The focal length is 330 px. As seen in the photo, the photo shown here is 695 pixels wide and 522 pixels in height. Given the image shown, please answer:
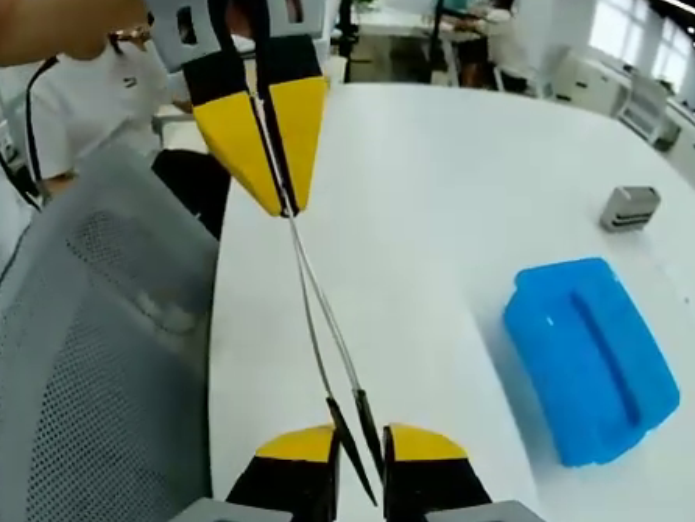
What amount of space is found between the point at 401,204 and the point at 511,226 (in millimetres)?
135

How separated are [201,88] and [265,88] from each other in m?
0.023

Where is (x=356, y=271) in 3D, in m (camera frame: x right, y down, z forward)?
(0.008, 0.010, 0.304)

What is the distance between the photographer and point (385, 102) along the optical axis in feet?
1.961

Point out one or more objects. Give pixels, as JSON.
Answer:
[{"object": "thin metal tweezers", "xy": [363, 416]}]

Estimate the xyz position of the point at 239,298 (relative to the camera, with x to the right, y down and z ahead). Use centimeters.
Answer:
(-9.7, 3.3, 28.2)

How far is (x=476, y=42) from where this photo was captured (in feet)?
5.892

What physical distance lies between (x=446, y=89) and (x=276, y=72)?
0.728 m

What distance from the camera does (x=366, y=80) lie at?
8.768ft

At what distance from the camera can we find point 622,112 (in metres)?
1.828

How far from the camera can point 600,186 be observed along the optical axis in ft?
1.445

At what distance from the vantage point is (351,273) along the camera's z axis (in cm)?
30.2

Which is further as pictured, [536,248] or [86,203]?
[536,248]

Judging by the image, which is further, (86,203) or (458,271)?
(458,271)

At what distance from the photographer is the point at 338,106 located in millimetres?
576

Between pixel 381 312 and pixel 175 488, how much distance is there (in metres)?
0.223

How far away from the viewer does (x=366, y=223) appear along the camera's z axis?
349 millimetres

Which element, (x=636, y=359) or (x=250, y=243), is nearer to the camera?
(x=636, y=359)
